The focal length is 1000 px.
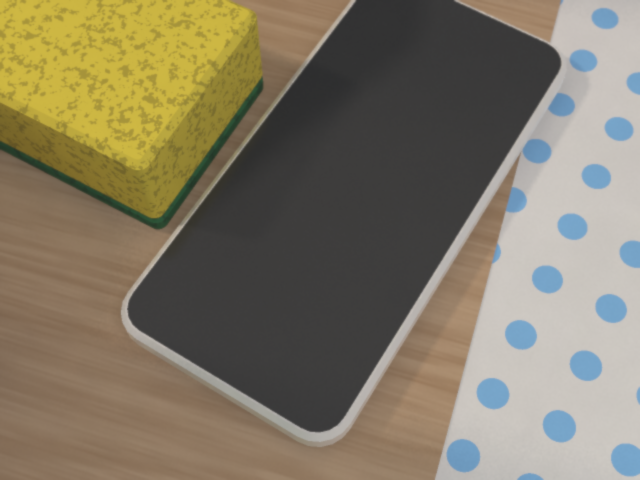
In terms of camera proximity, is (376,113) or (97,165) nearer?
(97,165)

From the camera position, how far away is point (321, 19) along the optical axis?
1.084ft

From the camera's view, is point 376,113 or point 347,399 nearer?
point 347,399

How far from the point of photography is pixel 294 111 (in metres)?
0.304

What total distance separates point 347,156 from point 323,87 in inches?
1.02

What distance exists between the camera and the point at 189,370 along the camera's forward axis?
26.9 centimetres

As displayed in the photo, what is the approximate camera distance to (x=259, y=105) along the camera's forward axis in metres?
0.315

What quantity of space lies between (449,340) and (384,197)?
0.149 feet

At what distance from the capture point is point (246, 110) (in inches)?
12.26

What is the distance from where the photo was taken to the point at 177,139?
0.274 m

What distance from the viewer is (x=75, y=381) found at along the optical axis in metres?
0.274

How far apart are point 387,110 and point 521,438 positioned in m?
0.105

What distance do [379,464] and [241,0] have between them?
0.530ft

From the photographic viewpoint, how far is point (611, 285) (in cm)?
28.7

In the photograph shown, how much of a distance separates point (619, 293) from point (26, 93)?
0.573 feet

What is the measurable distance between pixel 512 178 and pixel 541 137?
18 mm

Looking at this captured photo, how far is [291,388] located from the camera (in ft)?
0.867

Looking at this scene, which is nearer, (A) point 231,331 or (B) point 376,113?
(A) point 231,331

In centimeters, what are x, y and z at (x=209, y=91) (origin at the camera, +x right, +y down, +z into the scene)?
(-3.1, -4.1, 27.9)

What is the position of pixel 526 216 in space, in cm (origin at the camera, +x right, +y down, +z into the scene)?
(6.1, -0.7, 29.7)

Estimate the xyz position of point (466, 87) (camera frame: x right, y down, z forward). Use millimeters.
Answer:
(45, -47, 308)
